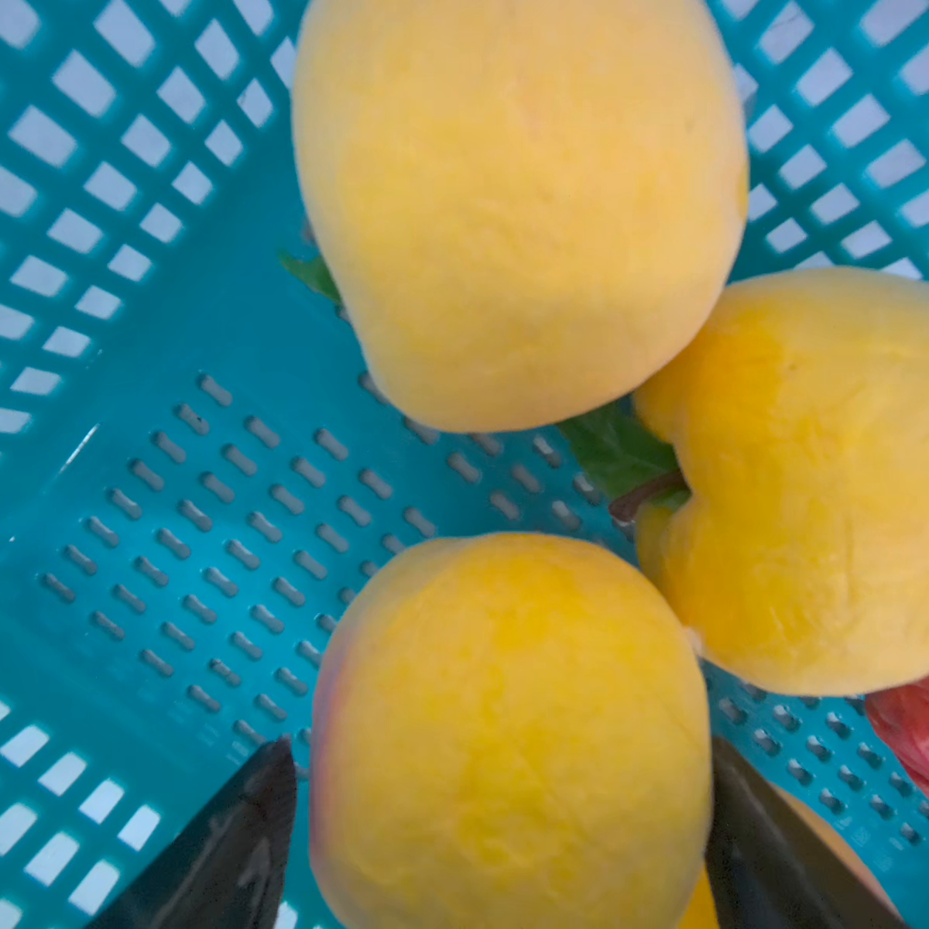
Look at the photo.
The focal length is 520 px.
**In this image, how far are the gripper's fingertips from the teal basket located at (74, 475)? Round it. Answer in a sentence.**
The gap is 12 centimeters.

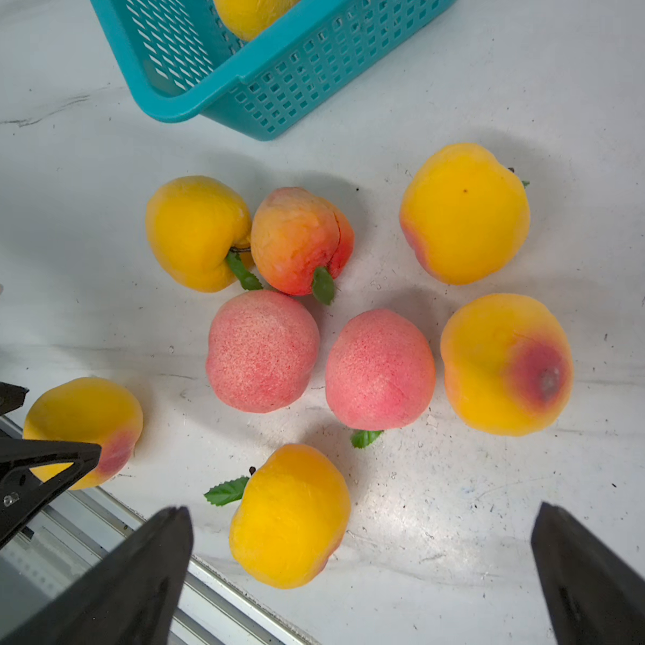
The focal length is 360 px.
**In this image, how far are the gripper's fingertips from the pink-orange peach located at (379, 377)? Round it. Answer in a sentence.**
The gap is 11 centimeters.

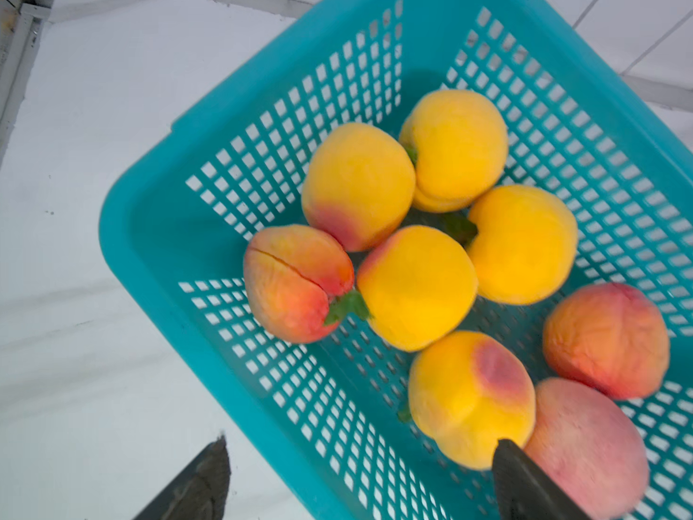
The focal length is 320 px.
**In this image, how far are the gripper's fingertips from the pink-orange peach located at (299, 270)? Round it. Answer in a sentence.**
The gap is 11 centimeters.

